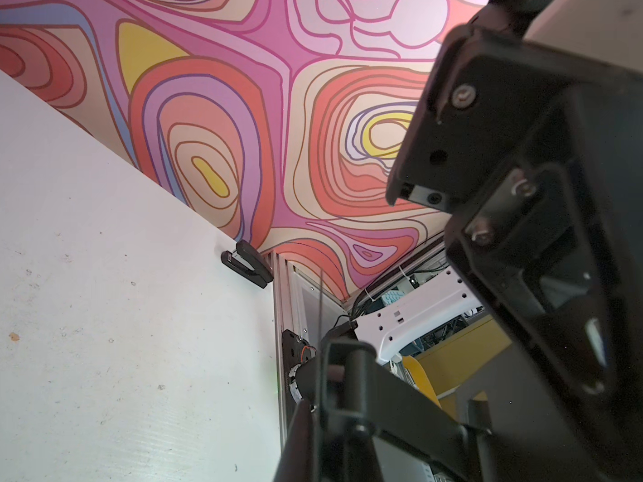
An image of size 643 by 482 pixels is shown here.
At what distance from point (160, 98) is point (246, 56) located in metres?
0.16

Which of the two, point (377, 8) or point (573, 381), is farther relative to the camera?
point (377, 8)

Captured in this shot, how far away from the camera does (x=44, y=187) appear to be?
34.5 centimetres

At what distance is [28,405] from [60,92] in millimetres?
455

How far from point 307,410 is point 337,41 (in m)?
0.53

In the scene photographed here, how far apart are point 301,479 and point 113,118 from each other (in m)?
0.61

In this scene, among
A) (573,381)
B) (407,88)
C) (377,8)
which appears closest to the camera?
(573,381)

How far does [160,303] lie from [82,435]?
158mm

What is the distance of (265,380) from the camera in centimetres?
45.6

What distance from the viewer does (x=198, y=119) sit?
524 mm

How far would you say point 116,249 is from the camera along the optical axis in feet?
1.24

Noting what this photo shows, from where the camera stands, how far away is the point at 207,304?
449 mm

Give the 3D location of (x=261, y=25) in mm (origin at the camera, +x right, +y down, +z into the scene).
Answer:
(-91, -304, 462)

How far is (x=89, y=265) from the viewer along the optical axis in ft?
1.10

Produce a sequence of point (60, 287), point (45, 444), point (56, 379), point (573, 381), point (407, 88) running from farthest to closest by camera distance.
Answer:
point (407, 88)
point (60, 287)
point (56, 379)
point (45, 444)
point (573, 381)

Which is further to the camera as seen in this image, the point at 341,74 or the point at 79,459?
the point at 341,74

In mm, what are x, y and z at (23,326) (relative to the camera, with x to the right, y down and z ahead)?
(-264, 71, 257)

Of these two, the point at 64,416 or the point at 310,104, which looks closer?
the point at 64,416

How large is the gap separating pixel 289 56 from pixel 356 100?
0.13 meters

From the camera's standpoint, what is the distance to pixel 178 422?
317 mm

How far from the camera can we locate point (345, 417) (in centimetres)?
7.7

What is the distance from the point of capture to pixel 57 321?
0.28 metres

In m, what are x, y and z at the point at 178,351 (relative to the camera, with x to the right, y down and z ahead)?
(-0.177, 0.128, 0.366)
